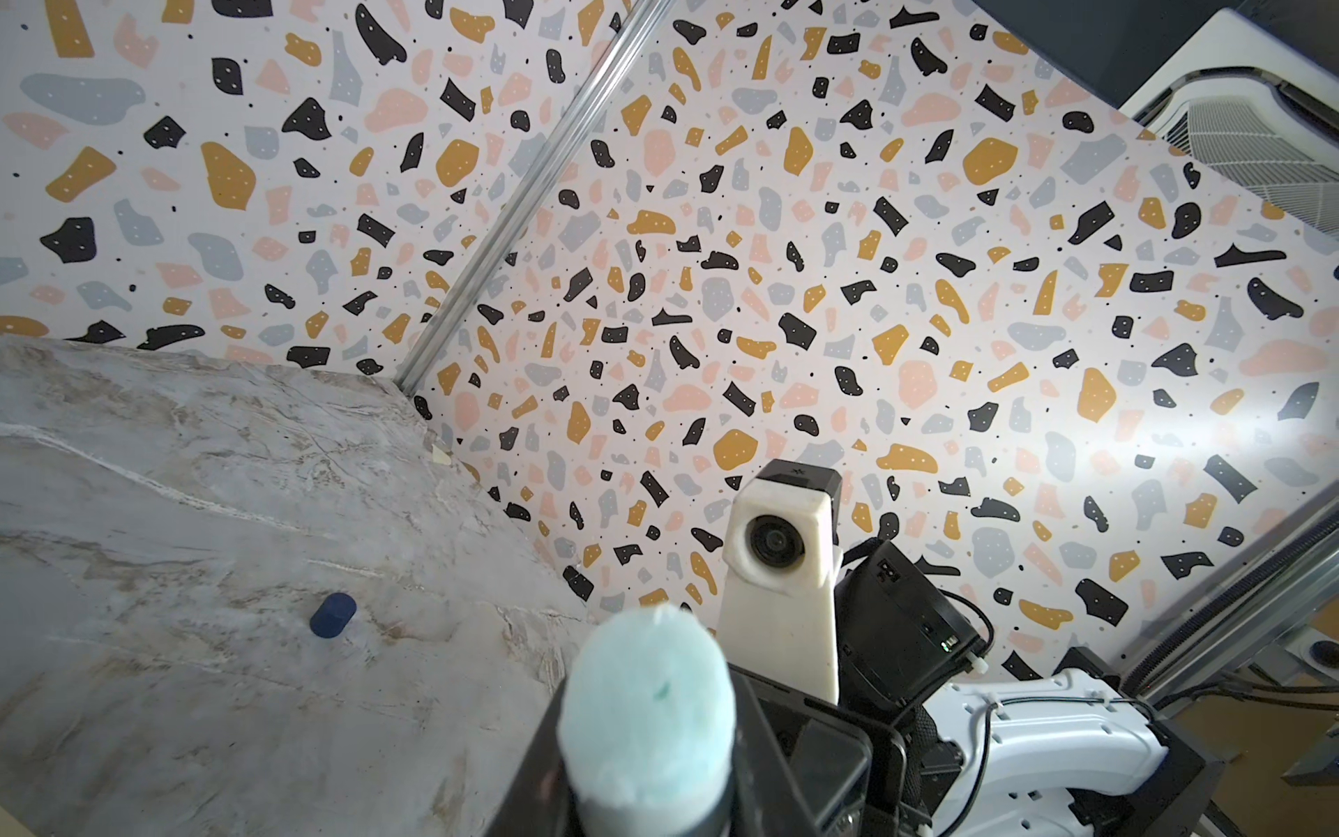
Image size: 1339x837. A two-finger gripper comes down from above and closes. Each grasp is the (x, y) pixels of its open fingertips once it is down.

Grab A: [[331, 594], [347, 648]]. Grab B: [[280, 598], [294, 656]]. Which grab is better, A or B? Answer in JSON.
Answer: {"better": "A", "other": "misses"}

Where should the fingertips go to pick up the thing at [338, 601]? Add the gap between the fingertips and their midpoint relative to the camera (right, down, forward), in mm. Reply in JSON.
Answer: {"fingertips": [[301, 607], [356, 634]], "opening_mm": 47, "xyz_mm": [-278, 141, 394]}

